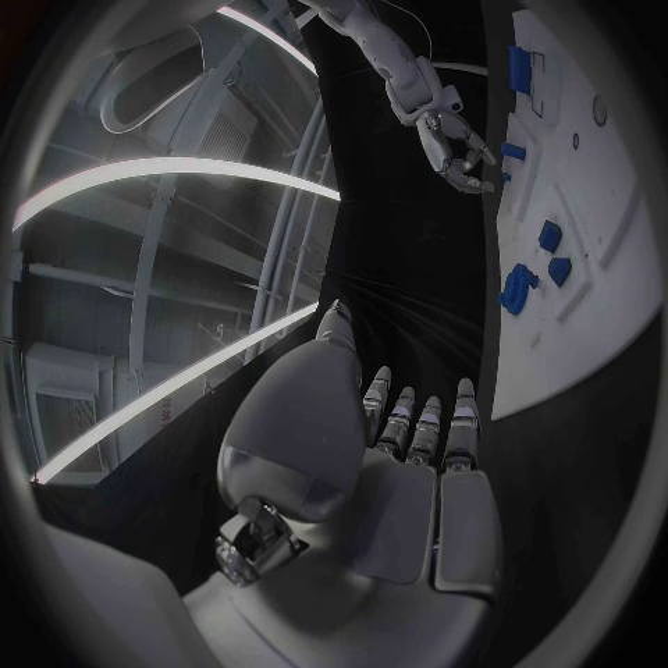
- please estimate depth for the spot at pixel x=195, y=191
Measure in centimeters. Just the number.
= 144.0
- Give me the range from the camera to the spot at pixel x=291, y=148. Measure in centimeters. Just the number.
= 220.5
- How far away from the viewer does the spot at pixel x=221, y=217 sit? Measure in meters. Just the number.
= 1.778
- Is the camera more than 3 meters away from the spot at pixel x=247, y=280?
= no
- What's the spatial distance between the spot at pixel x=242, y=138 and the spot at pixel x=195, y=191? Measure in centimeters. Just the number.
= 82.1
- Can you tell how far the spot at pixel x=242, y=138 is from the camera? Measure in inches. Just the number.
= 65.4
